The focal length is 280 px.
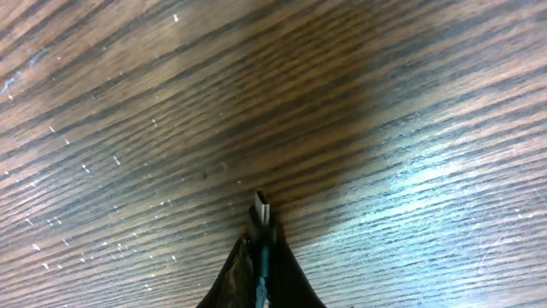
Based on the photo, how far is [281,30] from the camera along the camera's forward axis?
66 millimetres

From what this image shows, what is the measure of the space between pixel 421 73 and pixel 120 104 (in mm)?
82

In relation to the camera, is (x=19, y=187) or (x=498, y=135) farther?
(x=19, y=187)

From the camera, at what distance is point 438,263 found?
92mm

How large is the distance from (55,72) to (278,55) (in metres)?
0.064

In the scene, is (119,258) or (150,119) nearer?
(150,119)

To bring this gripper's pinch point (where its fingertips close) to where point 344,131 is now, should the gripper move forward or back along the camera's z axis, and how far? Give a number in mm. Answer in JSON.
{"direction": "back", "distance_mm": 19}

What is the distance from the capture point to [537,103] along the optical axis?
0.066 metres

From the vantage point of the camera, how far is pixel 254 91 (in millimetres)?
74

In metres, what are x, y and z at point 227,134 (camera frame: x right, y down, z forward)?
(-0.012, -0.005, 0.080)

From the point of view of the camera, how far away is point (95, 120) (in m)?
0.083

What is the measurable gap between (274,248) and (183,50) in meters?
0.063

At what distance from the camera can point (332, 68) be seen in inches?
2.69

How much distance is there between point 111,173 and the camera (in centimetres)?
9.1

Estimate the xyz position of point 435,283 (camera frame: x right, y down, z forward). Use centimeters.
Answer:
(5.7, 4.6, 9.6)

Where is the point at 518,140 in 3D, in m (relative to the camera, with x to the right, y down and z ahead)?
(0.064, -0.003, 0.071)

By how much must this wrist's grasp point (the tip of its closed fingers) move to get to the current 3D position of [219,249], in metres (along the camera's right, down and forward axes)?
(-0.019, 0.000, 0.006)

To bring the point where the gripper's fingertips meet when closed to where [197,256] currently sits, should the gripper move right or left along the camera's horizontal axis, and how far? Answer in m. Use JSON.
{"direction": "left", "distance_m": 0.028}

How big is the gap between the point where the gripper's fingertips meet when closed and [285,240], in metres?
0.007

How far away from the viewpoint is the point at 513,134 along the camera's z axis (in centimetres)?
7.0

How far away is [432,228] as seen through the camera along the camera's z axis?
0.086m

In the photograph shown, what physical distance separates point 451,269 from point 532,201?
3.2 centimetres

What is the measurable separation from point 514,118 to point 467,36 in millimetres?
25

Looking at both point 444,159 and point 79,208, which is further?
point 79,208
